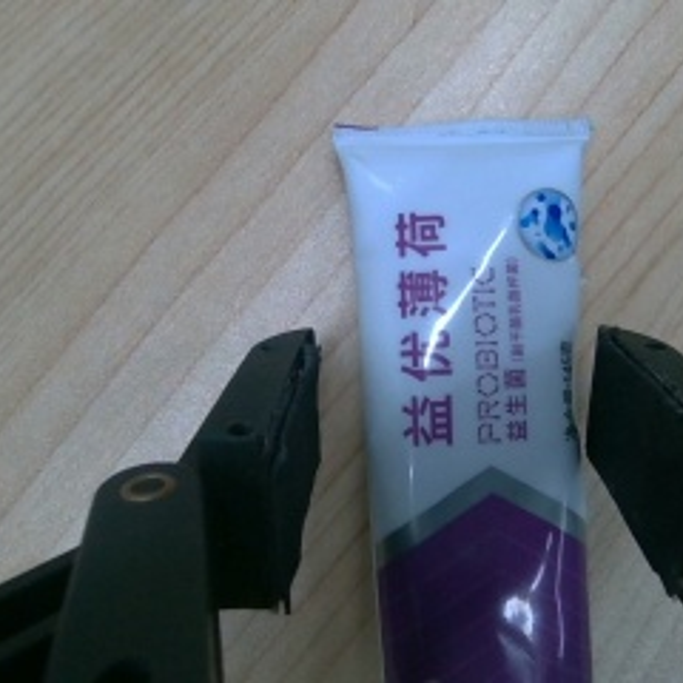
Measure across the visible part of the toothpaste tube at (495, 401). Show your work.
Physical span: about 3.3 cm
Endpoints: (365, 401), (570, 401)
Span in the image = 570 - 365 = 205 px
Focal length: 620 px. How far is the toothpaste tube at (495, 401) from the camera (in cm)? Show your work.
Depth = focal length * physical span / span in the image = 620 * 3.3 / 205 = 10.0 cm
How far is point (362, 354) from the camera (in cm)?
10.3
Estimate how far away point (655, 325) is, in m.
0.12
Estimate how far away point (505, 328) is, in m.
0.10
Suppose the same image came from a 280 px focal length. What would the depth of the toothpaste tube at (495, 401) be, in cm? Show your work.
Depth = focal length * physical span / span in the image = 280 * 3.3 / 205 = 4.5 cm
